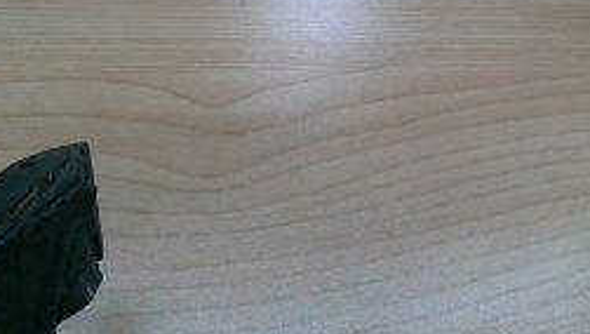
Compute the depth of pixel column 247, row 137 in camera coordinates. The camera is 14.4 centimeters from pixel column 247, row 137.
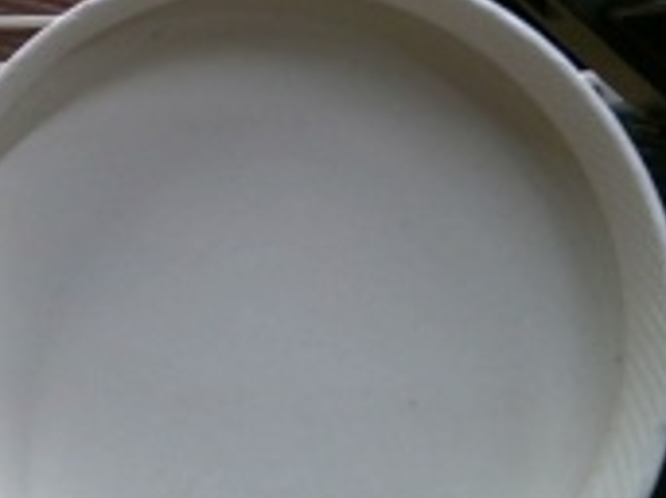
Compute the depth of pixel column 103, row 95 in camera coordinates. The camera is 8.1 centimeters from pixel column 103, row 95.
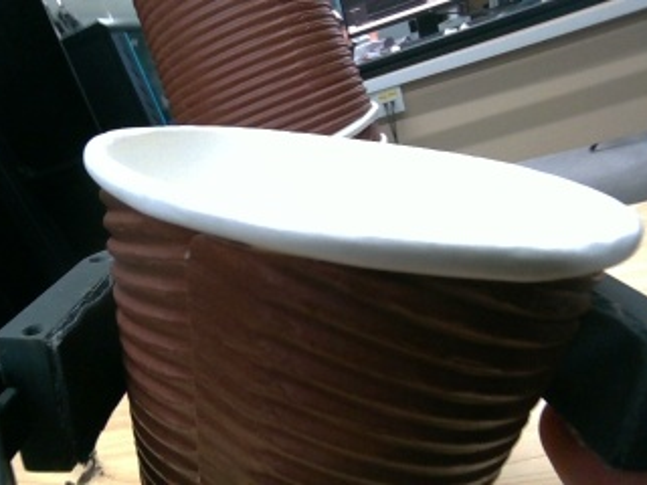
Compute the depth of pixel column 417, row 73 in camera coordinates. The camera is 137.6 centimeters from pixel column 417, row 73.
